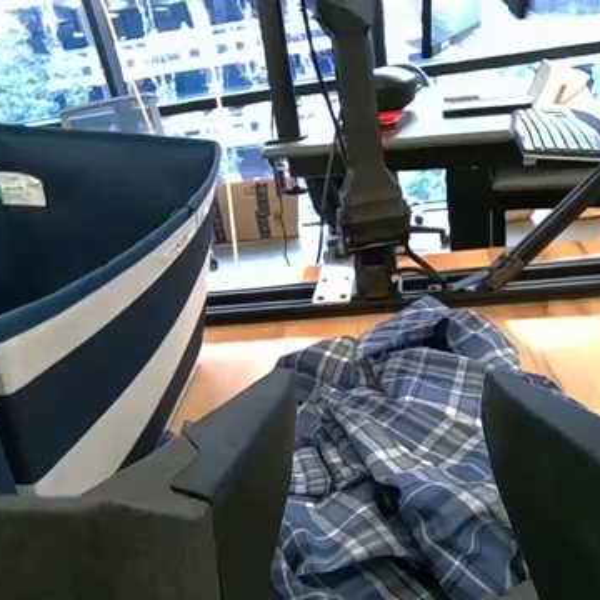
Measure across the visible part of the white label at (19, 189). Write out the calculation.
True size: about 4.3 cm
Edge pixels: (0, 189), (42, 189)
Apparent size = 42 - 0 = 42 px
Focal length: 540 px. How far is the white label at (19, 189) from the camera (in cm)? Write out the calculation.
Distance from the camera = focal length * true size / apparent size = 540 * 4.3 / 42 = 55.3 cm
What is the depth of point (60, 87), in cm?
296.0
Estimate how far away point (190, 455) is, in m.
0.070
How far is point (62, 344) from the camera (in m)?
0.259
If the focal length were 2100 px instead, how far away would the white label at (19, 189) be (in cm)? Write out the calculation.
Distance from the camera = focal length * true size / apparent size = 2100 * 4.3 / 42 = 215.0 cm
